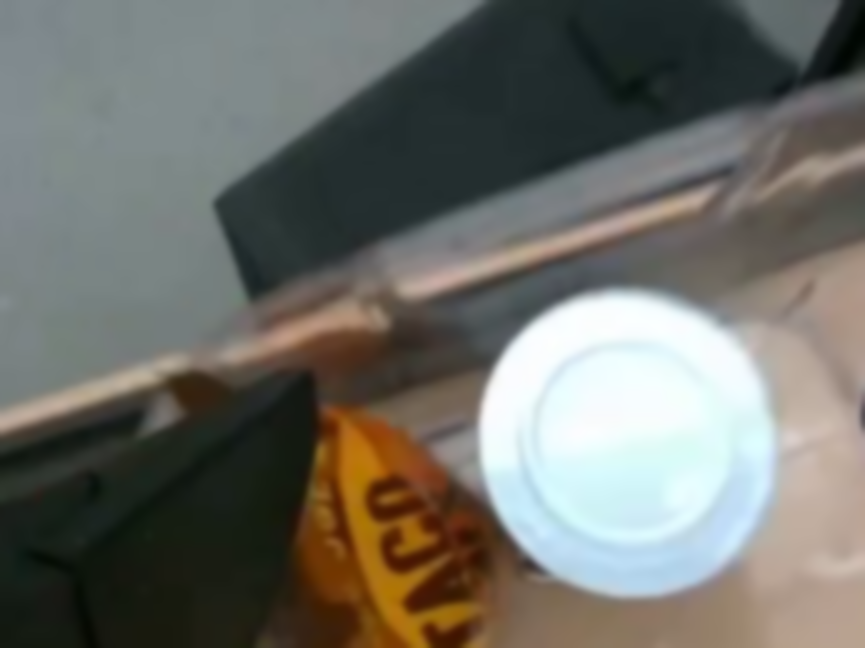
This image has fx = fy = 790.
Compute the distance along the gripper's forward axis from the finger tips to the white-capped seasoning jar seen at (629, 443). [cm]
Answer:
0.7 cm
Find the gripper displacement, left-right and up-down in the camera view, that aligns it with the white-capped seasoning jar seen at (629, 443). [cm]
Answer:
Right 0.8 cm, down 1.4 cm
